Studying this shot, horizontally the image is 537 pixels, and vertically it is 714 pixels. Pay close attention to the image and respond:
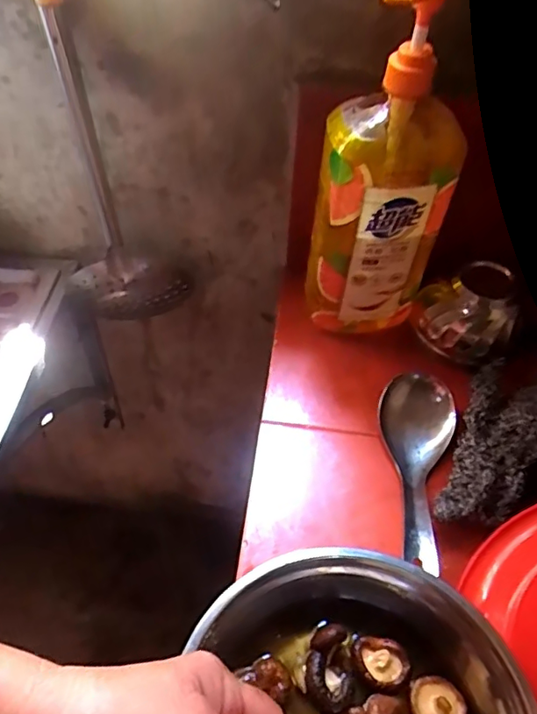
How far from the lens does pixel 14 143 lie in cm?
59.6

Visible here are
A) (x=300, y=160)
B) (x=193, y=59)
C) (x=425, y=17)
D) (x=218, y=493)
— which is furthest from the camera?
(x=218, y=493)

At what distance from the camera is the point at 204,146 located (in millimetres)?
578

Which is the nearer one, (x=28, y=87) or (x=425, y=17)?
(x=425, y=17)

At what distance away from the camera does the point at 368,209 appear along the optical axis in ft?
1.56

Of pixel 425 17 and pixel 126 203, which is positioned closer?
pixel 425 17

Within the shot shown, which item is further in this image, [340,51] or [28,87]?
[28,87]

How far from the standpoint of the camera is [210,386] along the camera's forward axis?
0.84 m

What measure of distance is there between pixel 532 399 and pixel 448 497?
13.0cm

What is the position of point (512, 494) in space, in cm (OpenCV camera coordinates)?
(20.0, 11.4, 45.6)

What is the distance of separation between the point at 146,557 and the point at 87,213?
0.88m

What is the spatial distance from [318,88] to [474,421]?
0.33 m

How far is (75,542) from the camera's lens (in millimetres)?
1269

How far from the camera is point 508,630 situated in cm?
38.4

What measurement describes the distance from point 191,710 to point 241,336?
0.55 meters

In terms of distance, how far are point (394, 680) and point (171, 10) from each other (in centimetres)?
56.5

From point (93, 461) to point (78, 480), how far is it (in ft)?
0.40

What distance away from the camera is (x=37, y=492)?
49.34 inches

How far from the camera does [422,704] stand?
354 millimetres

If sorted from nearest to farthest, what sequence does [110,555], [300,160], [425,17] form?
[425,17]
[300,160]
[110,555]

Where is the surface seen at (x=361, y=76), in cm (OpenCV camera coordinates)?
(7.9, -24.0, 51.8)

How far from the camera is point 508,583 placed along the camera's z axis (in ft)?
1.31

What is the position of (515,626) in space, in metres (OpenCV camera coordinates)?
(0.174, 0.191, 0.383)
